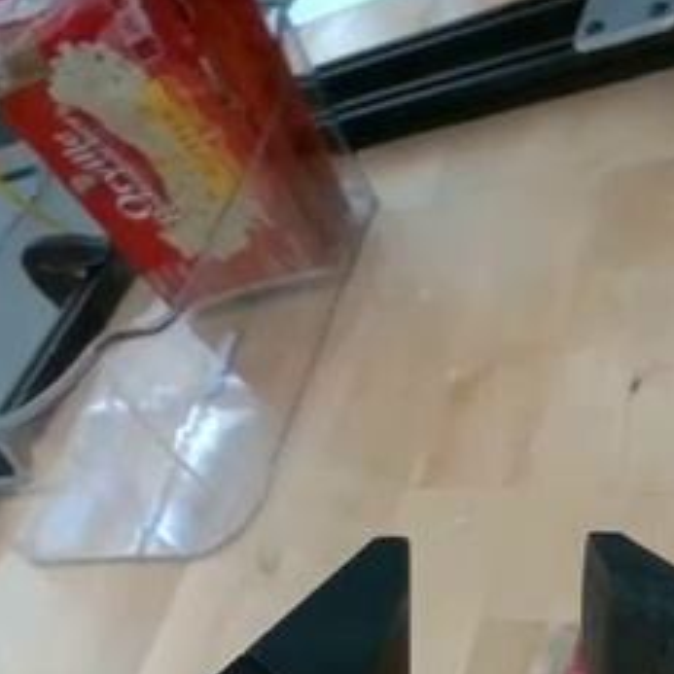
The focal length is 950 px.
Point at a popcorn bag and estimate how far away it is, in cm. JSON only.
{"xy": [121, 48], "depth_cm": 38.0}
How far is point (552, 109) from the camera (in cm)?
46.1
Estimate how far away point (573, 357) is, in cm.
35.2
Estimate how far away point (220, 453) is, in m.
0.418
